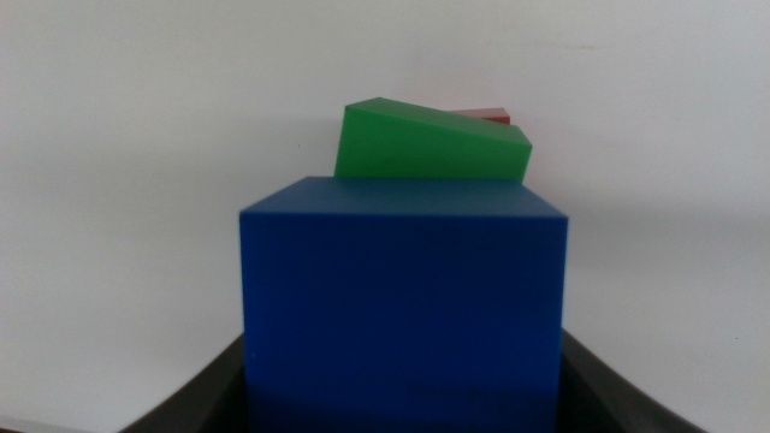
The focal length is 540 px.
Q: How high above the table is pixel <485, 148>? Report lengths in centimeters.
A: 9.5
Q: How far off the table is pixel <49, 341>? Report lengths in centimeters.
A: 0.0
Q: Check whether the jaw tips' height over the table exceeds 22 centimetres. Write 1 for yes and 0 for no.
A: 0
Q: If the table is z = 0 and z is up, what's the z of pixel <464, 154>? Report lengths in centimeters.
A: 9.5
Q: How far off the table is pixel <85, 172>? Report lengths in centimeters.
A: 0.0
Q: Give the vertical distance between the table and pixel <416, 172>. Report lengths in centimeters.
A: 9.5
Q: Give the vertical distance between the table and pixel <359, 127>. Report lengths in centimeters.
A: 9.7
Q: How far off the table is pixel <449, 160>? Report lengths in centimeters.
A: 9.5
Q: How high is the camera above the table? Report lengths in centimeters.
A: 24.0
